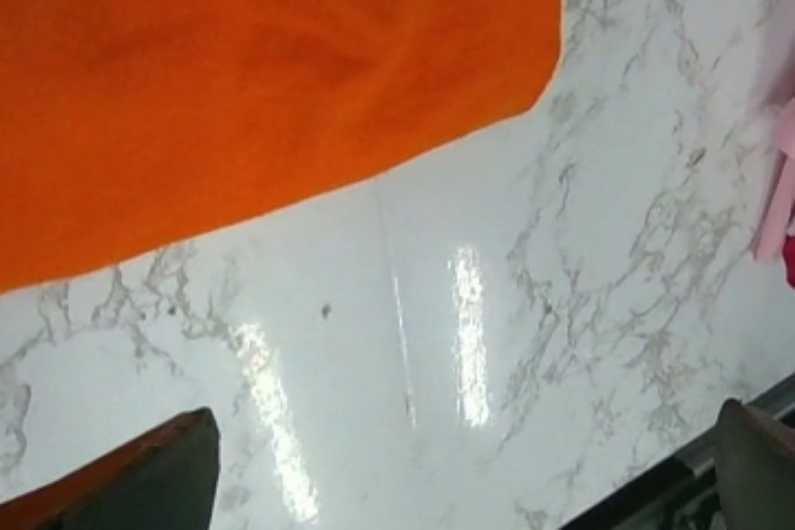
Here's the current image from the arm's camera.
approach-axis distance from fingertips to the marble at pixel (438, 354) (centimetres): 13.4
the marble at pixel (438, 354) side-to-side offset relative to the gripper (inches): 0.5 left
